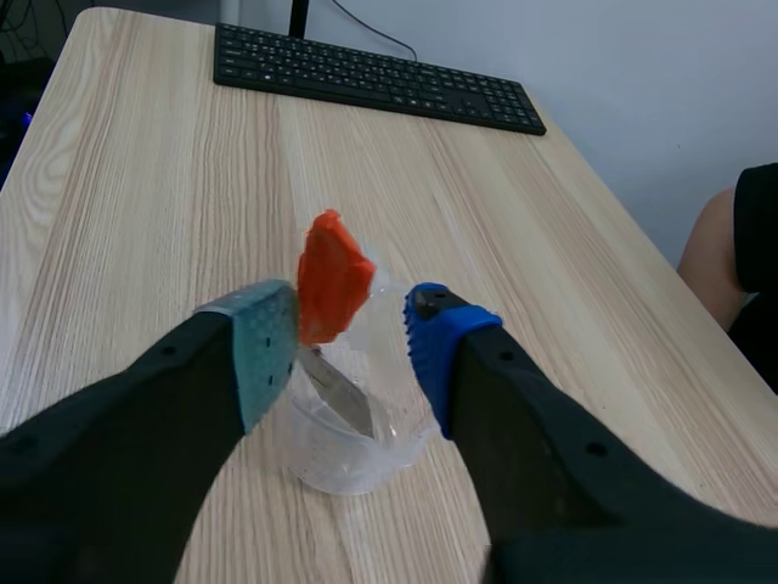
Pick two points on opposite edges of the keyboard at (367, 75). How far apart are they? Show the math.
Actual span ≈ 40.4 cm
Edge pixels: (214, 51), (530, 101)
Apparent span = √((530 - 214)² + (101 - 51)²) = 320 px
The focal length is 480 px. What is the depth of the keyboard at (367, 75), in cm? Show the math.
Depth = focal length × actual span / apparent span = 480 × 40.4 / 320 = 60.6 cm
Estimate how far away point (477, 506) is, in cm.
27.0
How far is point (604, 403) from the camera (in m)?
0.349
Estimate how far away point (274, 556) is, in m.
0.227
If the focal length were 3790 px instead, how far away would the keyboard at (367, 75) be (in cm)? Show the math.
Depth = focal length × actual span / apparent span = 3790 × 40.4 / 320 = 478.5 cm
